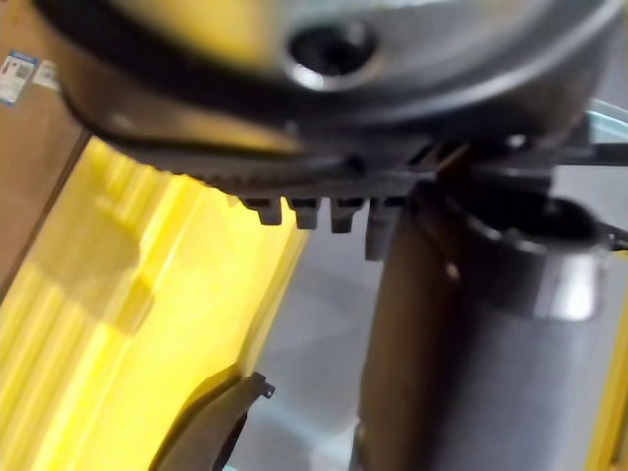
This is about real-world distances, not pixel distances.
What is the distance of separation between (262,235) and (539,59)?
0.241m

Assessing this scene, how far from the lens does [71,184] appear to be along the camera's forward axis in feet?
0.431

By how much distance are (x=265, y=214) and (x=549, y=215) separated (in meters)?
0.107

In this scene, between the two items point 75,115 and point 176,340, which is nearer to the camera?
point 75,115

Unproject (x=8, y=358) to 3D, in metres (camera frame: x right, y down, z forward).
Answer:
(-0.143, 0.047, 0.128)

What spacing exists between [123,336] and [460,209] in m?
0.159

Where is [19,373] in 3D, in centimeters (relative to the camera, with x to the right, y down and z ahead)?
(-13.7, 5.4, 12.8)

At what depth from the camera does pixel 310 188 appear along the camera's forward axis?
78 millimetres

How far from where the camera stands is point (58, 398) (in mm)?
128

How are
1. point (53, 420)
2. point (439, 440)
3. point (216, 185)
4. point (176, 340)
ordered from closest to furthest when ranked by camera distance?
1. point (439, 440)
2. point (216, 185)
3. point (53, 420)
4. point (176, 340)

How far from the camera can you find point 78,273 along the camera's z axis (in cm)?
13.2

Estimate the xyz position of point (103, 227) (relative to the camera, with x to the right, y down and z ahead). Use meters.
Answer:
(-0.102, -0.011, 0.133)

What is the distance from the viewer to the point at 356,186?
0.239ft

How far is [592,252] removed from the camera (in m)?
0.042

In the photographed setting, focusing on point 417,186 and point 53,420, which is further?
point 53,420

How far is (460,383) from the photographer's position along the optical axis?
0.158 feet

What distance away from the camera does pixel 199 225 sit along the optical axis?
0.544 feet

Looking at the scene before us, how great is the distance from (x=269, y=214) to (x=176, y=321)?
9.6 cm

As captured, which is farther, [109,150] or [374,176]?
[109,150]

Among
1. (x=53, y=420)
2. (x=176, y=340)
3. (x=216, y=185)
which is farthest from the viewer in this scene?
(x=176, y=340)

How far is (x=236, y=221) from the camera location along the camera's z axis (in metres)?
0.209

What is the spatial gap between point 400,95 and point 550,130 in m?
0.030
